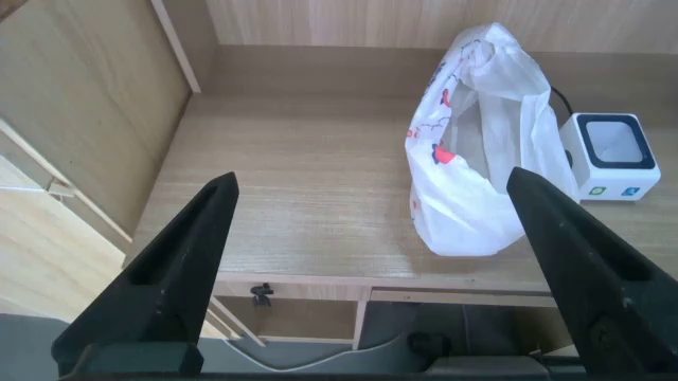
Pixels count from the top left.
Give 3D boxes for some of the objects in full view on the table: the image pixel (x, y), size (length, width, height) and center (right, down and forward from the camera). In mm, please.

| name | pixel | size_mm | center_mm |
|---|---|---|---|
| white plastic bag | [484, 112] | [351, 215, 133] | [194, -78, 487] |

